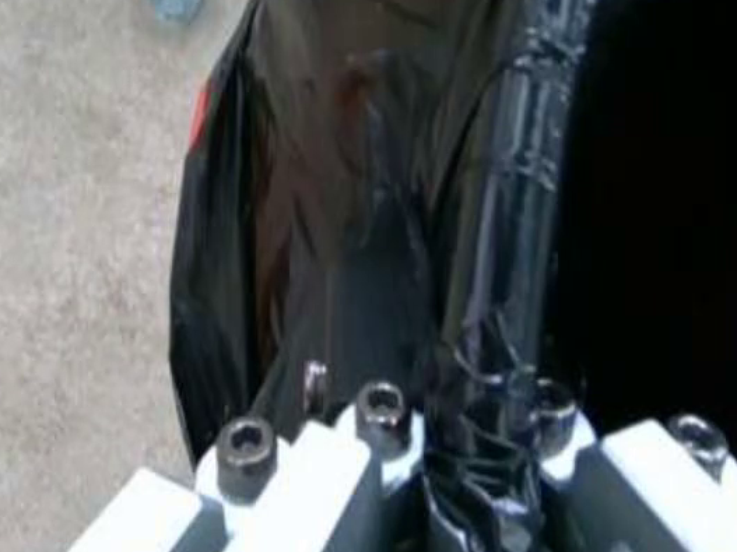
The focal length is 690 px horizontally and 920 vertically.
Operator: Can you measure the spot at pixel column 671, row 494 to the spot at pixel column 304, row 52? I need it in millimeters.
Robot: Approximately 98mm.
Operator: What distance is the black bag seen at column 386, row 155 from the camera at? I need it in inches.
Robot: Approximately 4.6in.
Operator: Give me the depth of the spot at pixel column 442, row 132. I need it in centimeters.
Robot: Approximately 10.5cm.
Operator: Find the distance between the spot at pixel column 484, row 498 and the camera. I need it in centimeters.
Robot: Approximately 8.2cm.
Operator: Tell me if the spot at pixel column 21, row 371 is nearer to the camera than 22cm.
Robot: No.
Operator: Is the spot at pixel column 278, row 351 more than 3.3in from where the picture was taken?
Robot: Yes.
